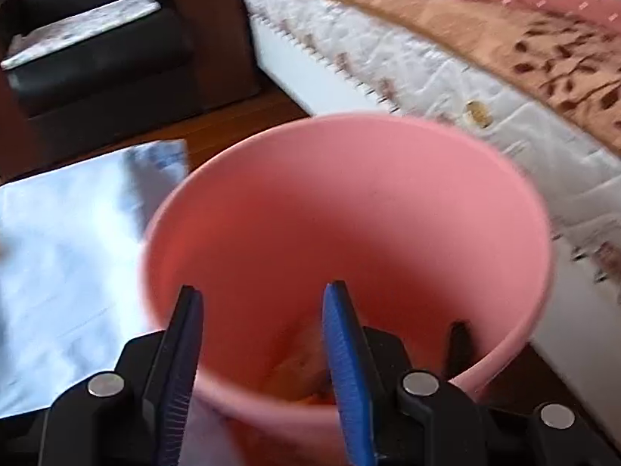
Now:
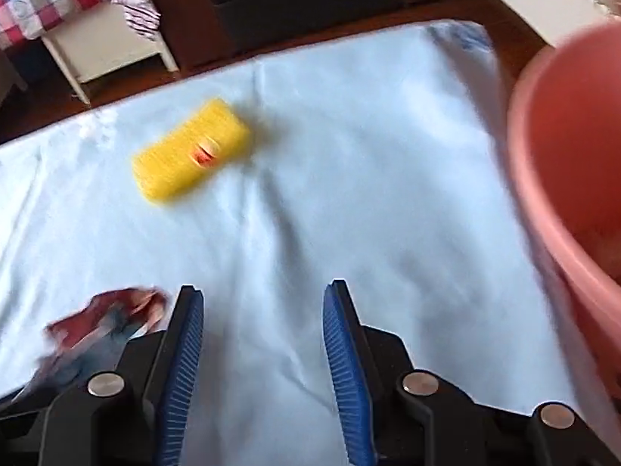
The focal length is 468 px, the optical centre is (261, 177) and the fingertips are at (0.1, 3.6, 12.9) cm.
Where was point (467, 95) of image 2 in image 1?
[138, 211]
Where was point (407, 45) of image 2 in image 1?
[106, 169]
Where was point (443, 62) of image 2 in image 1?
[129, 183]
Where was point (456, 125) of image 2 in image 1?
[124, 238]
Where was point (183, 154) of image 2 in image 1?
out of view
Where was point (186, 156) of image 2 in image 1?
out of view
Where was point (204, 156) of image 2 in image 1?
out of view
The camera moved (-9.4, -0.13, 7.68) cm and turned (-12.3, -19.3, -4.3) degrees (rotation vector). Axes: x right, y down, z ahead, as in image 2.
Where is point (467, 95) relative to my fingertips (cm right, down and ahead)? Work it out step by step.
In image 1: (138, 211)
Lens distortion: too large to triangulate
Depth by eye ~ 24.9 cm
Right of the camera ~ 11.9 cm
Down from the camera ~ -4.7 cm
Offset = (right, down, depth) - fingertips = (11.9, -4.7, 24.9) - (0.1, 3.6, 12.9) = (11.8, -8.3, 12.0) cm
Between the fingers? no
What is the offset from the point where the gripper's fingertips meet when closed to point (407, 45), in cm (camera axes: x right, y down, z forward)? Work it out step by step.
In image 1: (106, 169)
Lens distortion: too large to triangulate
Depth by eye ~ 30.0 cm
Right of the camera ~ 9.9 cm
Down from the camera ~ -9.1 cm
Offset = (right, down, depth) - fingertips = (9.9, -9.1, 30.0) - (0.1, 3.6, 12.9) = (9.8, -12.7, 17.1) cm
Between the fingers? no
